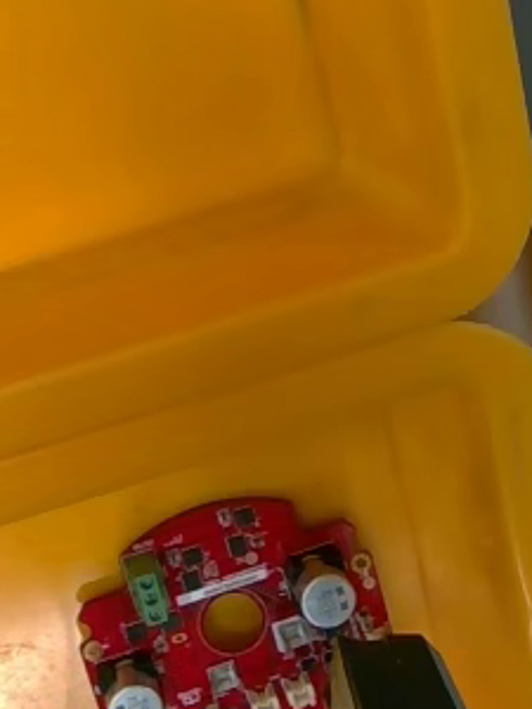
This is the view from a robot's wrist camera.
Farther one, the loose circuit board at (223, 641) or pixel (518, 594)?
The loose circuit board at (223, 641).
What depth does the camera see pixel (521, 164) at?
Around 20 centimetres.
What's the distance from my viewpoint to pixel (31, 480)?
20 centimetres.
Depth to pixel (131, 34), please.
It's about 23 centimetres away.
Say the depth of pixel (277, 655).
Pixel (277, 655) sits about 30 centimetres away.
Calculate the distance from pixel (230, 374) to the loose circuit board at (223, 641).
I get 13 centimetres.
